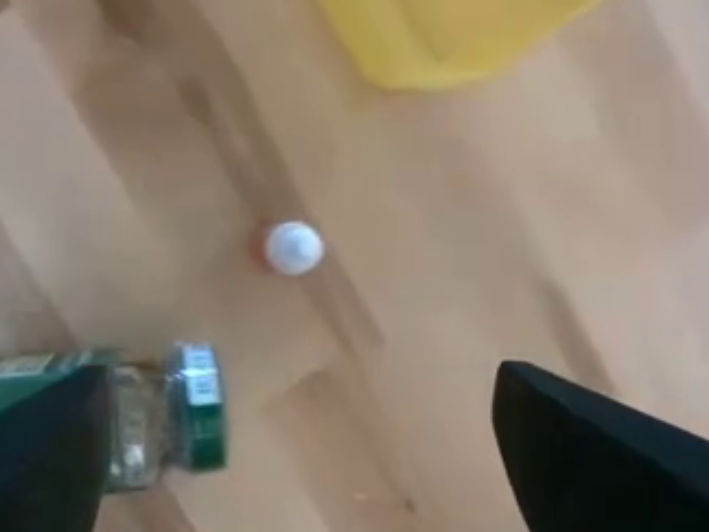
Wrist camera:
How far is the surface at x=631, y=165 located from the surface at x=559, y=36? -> approx. 6.0 cm
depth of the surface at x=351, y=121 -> approx. 27.5 cm
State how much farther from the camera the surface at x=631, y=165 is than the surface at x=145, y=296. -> approx. 5.1 cm
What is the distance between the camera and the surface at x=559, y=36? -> approx. 29.7 cm
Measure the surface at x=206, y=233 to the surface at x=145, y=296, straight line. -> approx. 3.3 cm
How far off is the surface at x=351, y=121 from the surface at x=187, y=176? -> approx. 6.6 cm
